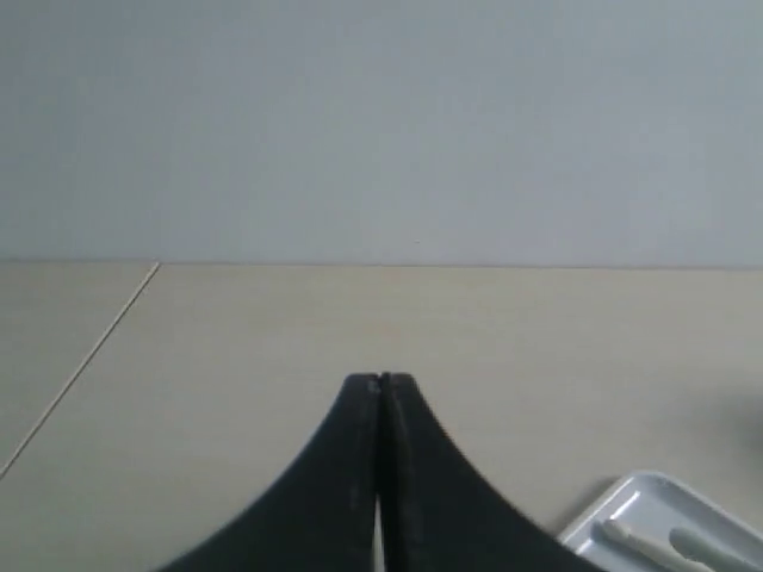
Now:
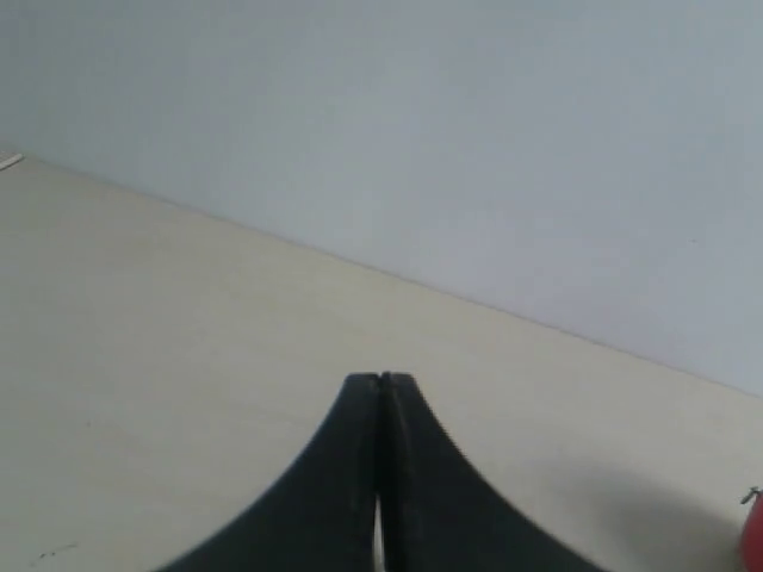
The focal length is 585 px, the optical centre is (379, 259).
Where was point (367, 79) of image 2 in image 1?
[413, 110]
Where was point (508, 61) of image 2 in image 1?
[535, 49]
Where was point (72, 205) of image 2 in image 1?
[209, 295]
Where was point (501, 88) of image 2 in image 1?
[536, 75]
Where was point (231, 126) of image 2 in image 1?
[312, 188]
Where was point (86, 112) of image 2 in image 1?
[195, 216]
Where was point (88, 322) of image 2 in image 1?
[256, 392]
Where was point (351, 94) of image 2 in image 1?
[402, 128]
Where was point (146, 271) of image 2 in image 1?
[283, 333]
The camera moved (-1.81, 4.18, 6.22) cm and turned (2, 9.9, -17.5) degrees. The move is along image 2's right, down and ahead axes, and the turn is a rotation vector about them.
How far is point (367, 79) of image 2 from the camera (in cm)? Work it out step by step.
Same point in image 1: (413, 110)
Lens distortion: small
With the camera's turn undone = (413, 110) rotated by (-2, -9.9, 17.5) degrees = (353, 133)
Disparity in y = 133 - 79 = 54 px
Pixels from centre = 133 - 259 = -126 px
Depth = (focal length × move down - pixels from centre × move ahead) / disparity = (585 × 4.18 - (-126) × 6.22) / 54 = (2445.3 - (-783.72)) / 54 = 3229.02 / 54 = 59.8 cm
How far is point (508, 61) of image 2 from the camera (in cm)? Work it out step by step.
Same point in image 1: (535, 49)
Lens distortion: small
With the camera's turn undone = (535, 49) rotated by (-2, -9.9, 17.5) degrees = (481, 118)
Disparity in y = 118 - 61 = 57 px
Pixels from centre = 118 - 259 = -141 px
Depth = (focal length × move down - pixels from centre × move ahead) / disparity = (585 × 4.18 - (-141) × 6.22) / 57 = (2445.3 - (-877.02)) / 57 = 3322.32 / 57 = 58.3 cm
